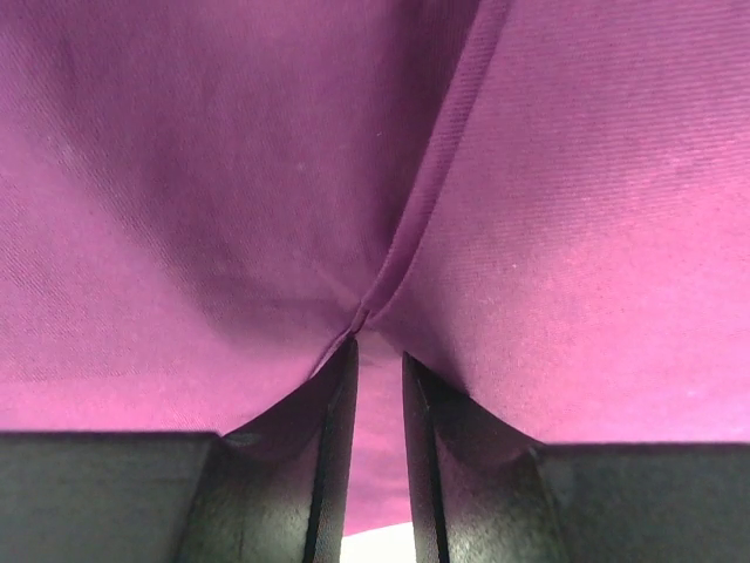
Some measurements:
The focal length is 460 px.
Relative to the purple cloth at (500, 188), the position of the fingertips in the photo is lower.
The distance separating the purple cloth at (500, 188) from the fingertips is 2.7 inches.
